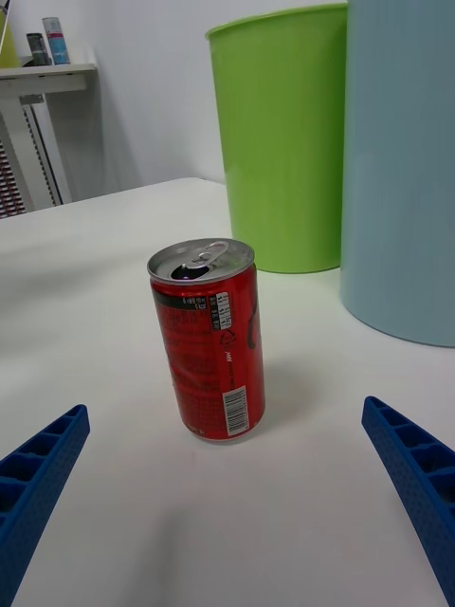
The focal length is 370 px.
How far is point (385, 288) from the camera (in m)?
0.27
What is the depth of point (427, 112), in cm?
20.1
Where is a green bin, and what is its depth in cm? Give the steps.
Position in the image: (279, 133)
Edges: (276, 12), (309, 272)
Size in the image = sqrt((309 - 276)^2 + (272 - 12)^2) = 262 px
Real size: about 22.0 cm
Depth = focal length * real size / size in the image = 370 * 22.0 / 262 = 31.1 cm
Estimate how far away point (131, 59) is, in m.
1.00
